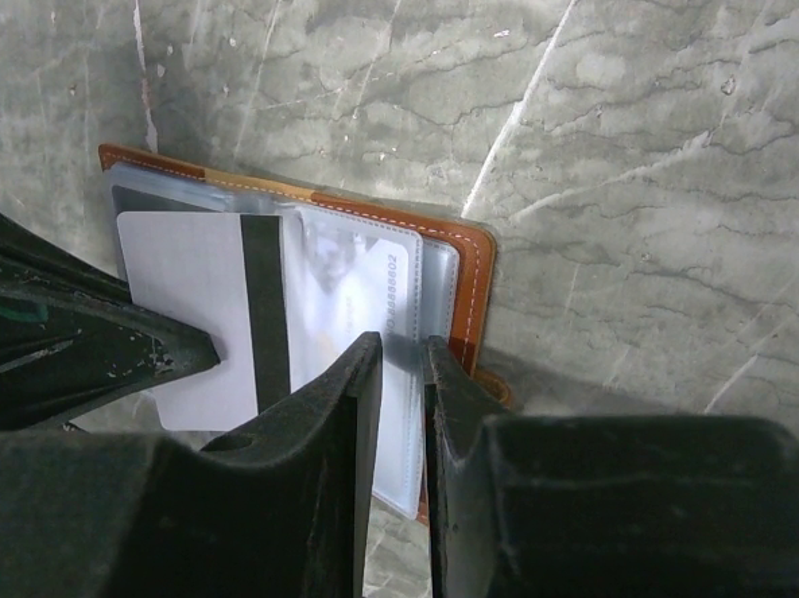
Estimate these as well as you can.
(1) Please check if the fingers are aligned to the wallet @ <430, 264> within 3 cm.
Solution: yep
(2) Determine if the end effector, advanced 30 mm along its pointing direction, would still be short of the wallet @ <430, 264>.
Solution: nope
